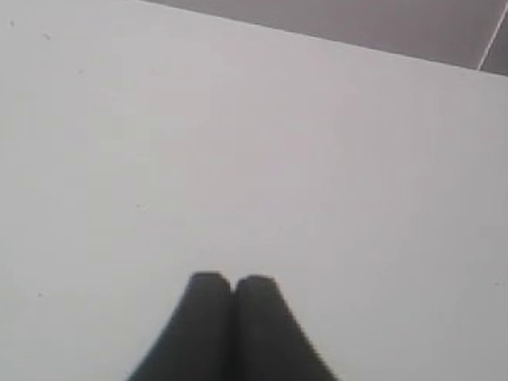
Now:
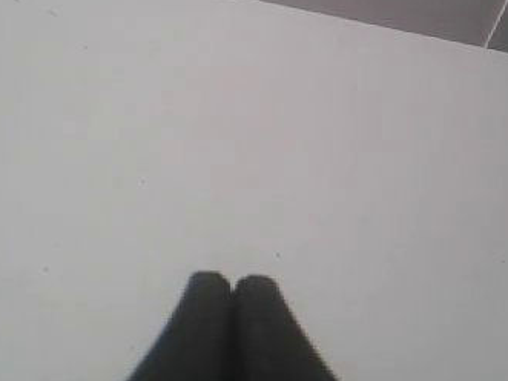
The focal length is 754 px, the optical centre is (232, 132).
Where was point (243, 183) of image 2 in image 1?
[238, 207]
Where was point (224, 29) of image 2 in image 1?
[220, 53]
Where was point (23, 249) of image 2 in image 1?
[18, 275]
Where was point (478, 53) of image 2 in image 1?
[473, 76]
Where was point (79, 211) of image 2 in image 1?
[74, 236]
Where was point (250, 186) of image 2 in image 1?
[246, 210]
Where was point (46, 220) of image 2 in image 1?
[42, 245]
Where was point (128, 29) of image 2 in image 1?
[124, 54]
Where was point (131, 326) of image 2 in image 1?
[126, 352]
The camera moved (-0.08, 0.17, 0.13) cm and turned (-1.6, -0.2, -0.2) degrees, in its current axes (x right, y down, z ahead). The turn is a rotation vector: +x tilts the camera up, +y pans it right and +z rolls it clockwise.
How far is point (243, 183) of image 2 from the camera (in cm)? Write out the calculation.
Same point in image 1: (238, 207)
Lens distortion: small
Without the rotation = (238, 207) rotated by (1.6, 0.2, 0.2) degrees = (240, 186)
Parallax in x = 240 - 243 = -3 px, too small to triangulate
Estimated depth ~ 38.7 cm
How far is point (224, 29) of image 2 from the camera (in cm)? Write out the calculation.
Same point in image 1: (220, 53)
Lens distortion: small
Without the rotation = (220, 53) rotated by (1.6, 0.2, 0.2) degrees = (223, 32)
Parallax in y = 32 - 29 = 3 px, too small to triangulate
Estimated depth ~ 49.9 cm
